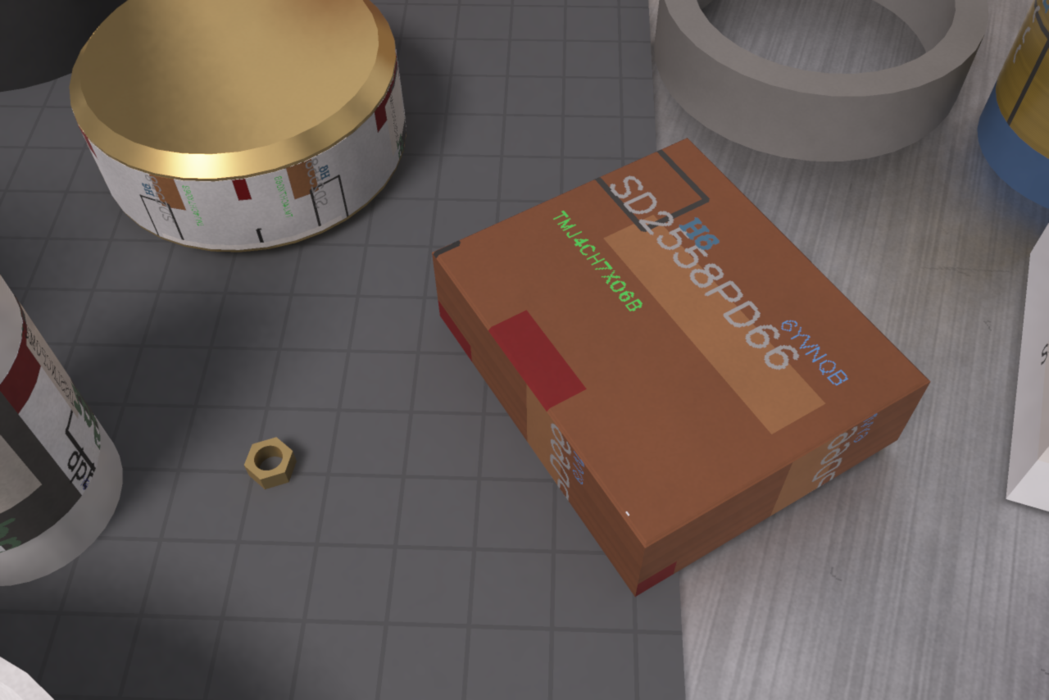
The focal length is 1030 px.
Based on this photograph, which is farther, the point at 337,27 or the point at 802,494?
the point at 337,27

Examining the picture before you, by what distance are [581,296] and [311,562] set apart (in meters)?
0.083

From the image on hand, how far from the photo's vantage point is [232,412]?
0.245 meters

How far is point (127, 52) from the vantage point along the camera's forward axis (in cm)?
26.8

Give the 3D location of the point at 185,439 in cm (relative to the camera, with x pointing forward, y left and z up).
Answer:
(24.1, 7.9, -2.1)

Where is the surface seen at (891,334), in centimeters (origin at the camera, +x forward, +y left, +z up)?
(25.9, -9.3, 0.4)

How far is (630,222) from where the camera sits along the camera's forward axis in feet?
0.799

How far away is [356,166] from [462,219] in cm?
3.3

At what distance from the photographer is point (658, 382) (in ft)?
0.713

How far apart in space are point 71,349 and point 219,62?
0.082 m

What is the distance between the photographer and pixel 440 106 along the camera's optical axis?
12.05 inches

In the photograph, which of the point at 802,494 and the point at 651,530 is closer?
the point at 651,530

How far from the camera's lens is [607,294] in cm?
23.1

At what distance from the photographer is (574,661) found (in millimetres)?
209

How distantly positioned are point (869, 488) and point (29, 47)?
0.869 feet

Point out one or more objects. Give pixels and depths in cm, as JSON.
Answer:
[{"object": "box", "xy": [671, 357], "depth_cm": 22.1}, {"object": "can", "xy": [241, 116], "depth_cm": 25.3}]

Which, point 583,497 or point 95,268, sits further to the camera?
point 95,268

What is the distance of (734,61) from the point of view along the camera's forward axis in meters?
0.284
